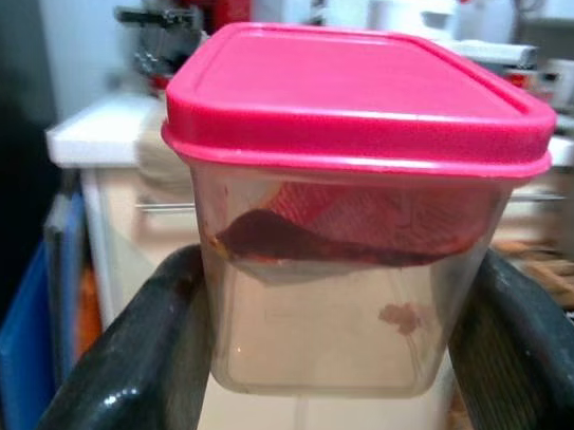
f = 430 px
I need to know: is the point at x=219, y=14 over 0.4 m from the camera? yep
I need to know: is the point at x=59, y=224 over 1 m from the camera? nope
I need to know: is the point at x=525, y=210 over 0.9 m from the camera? nope
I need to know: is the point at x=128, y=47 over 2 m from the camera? nope
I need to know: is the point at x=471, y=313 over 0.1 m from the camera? nope
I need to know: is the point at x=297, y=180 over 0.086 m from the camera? nope
